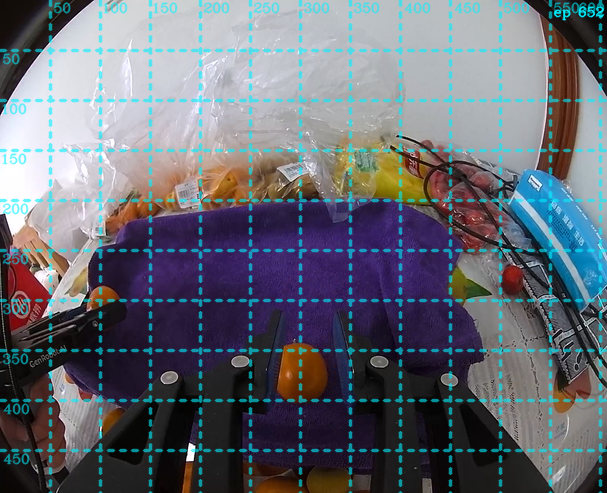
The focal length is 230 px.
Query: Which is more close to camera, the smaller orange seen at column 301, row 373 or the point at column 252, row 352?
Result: point at column 252, row 352
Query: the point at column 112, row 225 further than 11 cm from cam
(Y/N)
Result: Y.
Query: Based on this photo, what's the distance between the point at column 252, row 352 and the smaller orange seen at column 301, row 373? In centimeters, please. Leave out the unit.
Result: 4.3
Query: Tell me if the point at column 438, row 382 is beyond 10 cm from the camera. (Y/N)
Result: N.
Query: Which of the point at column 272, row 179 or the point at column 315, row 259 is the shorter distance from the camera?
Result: point at column 315, row 259
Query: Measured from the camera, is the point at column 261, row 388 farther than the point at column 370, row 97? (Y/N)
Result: N.
